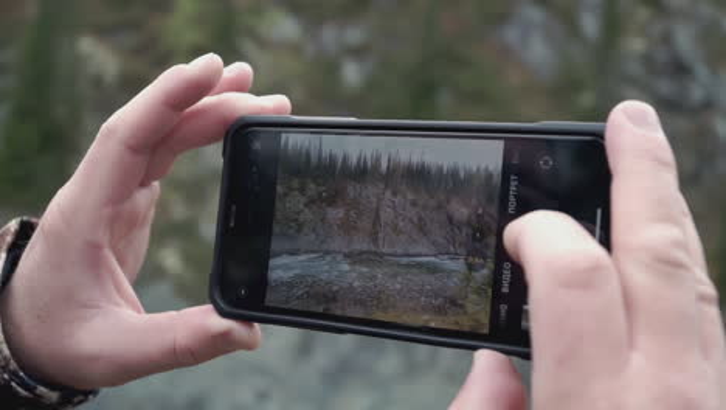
> I'd like the distance from the camera to point (328, 152). (Unit: cm)
40.2
> Say how far the smartphone at pixel (396, 222) is from point (328, 152). (Unit: cm)
3.9
> Please tell me the depth of the smartphone as seen from the camera. (Unit: cm)
39.2
> Give the depth of point (334, 205) relative to the camera. (Unit: cm)
40.1
> Tell me how far into the scene point (72, 331) sits, measured from the camera. (Unit: cm)
40.7
